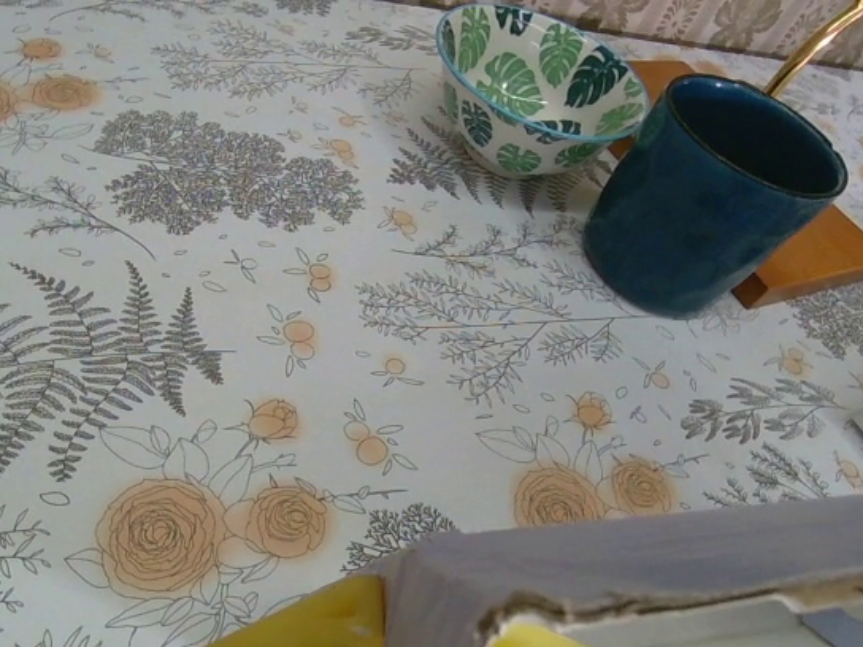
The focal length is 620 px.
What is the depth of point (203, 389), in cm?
23.4
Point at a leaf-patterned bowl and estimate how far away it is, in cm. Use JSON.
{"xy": [540, 64], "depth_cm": 37.4}
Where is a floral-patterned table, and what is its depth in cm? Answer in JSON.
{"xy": [103, 238], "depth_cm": 26.3}
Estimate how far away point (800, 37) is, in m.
0.57
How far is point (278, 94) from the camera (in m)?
0.35
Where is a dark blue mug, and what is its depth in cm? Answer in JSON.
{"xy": [706, 199], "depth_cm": 26.5}
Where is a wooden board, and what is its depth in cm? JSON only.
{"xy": [817, 254], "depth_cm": 36.1}
